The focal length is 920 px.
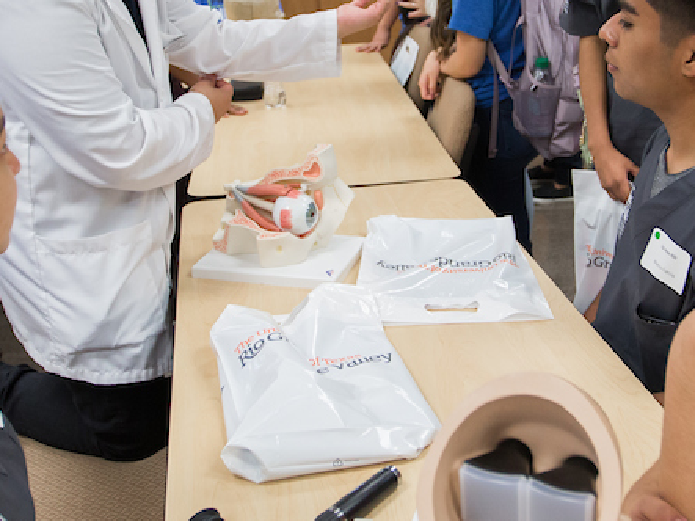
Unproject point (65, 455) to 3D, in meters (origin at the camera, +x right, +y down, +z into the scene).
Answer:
(-0.50, 0.35, 1.76)

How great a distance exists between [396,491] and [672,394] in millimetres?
357

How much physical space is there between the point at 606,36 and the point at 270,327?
2.46ft

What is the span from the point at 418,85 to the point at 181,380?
1835mm

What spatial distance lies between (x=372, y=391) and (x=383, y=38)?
8.65ft

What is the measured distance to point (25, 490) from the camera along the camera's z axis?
1.12m

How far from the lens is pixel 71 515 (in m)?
1.61

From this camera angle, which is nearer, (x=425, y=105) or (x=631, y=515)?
(x=631, y=515)

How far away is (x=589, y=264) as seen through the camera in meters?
1.90

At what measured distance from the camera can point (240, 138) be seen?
2702 millimetres

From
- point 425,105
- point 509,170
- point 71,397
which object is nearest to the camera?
point 71,397

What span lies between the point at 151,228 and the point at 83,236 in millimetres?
113

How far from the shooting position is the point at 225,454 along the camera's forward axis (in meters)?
1.18

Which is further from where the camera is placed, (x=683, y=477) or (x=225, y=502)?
(x=225, y=502)

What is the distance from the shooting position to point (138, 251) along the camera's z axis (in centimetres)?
166

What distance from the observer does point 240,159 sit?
2.53m

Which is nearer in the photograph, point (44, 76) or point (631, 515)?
point (631, 515)

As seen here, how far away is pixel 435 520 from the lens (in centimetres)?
76

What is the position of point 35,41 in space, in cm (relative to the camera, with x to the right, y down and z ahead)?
(-49, -35, 151)

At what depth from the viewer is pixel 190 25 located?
213 centimetres

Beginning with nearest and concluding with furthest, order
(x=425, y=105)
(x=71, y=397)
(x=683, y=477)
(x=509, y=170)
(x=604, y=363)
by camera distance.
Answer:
1. (x=683, y=477)
2. (x=604, y=363)
3. (x=71, y=397)
4. (x=509, y=170)
5. (x=425, y=105)

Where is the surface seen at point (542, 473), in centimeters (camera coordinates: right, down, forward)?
(17, 18, 79)

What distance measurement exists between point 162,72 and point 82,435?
2.31ft
